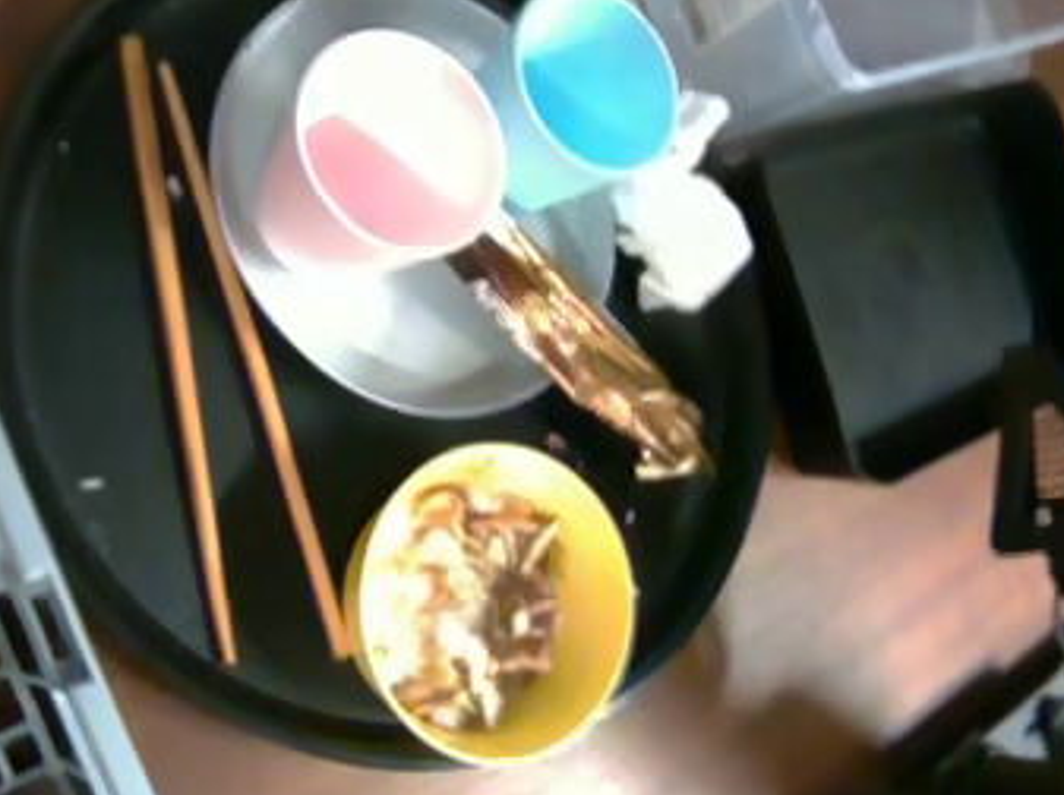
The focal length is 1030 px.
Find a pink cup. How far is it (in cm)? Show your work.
Position in the image: (380, 194)
Opposite edges: (275, 146), (502, 157)
Size in pixels = √((502 - 275)² + (157 - 146)²) = 227 px
True size ≈ 8.1 cm
Depth = focal length × true size / size in pixels = 1030 × 8.1 / 227 = 36.8 cm
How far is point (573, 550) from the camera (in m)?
0.426
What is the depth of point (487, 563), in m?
0.421
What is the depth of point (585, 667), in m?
0.421
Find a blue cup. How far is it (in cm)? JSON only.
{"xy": [579, 77], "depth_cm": 41.2}
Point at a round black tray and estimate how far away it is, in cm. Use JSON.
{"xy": [64, 323], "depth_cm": 37.2}
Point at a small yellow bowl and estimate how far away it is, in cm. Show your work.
Position in the image: (563, 698)
Opposite edges: (391, 499), (601, 709)
Size in pixels = √((601 - 391)² + (709 - 499)²) = 297 px
True size ≈ 12.0 cm
Depth = focal length × true size / size in pixels = 1030 × 12.0 / 297 = 41.6 cm
